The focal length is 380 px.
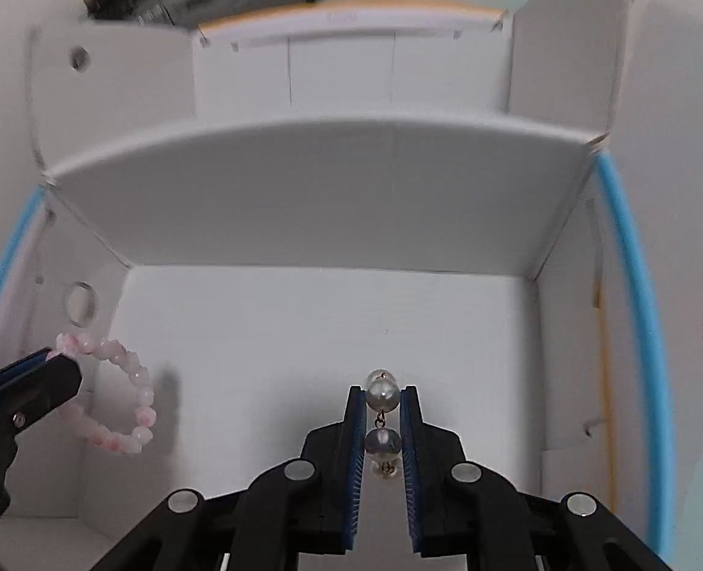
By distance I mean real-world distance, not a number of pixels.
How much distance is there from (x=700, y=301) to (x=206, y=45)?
21.49 inches

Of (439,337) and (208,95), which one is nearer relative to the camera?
(439,337)

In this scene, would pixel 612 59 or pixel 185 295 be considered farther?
pixel 185 295

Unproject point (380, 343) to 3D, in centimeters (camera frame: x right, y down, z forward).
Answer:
(1.8, 3.6, 22.7)

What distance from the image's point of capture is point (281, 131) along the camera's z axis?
161mm

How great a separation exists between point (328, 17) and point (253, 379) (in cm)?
34.5

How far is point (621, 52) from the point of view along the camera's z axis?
108 millimetres

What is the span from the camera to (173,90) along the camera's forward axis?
0.330m

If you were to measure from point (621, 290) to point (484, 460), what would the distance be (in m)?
0.124

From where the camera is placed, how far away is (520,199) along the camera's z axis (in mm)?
173

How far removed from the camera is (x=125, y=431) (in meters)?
0.223

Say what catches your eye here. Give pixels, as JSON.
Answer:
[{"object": "pink bracelet", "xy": [124, 397]}, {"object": "pearl bracelet", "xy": [382, 397]}]

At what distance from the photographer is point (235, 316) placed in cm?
25.1

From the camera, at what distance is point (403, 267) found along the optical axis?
0.244m

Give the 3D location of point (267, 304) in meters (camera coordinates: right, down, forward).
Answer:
(-0.058, 0.013, 0.252)

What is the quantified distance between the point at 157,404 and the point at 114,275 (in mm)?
121

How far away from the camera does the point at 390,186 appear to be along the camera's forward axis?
0.183 meters
